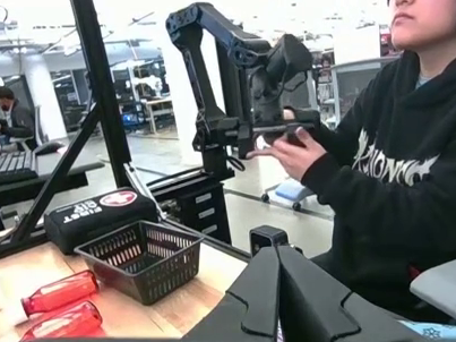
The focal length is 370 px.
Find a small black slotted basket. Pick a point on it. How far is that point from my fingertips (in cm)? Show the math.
Where the fingertips would meet: pixel (278, 259), depth ≈ 11.0 cm
Small black slotted basket: pixel (142, 258), depth ≈ 57.8 cm
Ahead = object depth − fingertip depth = 57.8 − 11.0 = 46.8 cm
Right of the fingertips ≈ -17.1 cm
Down from the fingertips ≈ 8.0 cm
Total distance = √(ahead² + right² + down²) = √(46.8² + (-17.1)² + 8.0²) = 50.5 cm
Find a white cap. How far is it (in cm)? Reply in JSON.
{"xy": [16, 316], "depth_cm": 46.7}
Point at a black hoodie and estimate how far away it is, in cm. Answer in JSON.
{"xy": [433, 177], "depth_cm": 50.6}
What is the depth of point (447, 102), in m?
0.523
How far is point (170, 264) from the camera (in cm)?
45.8
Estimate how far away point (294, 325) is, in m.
0.082
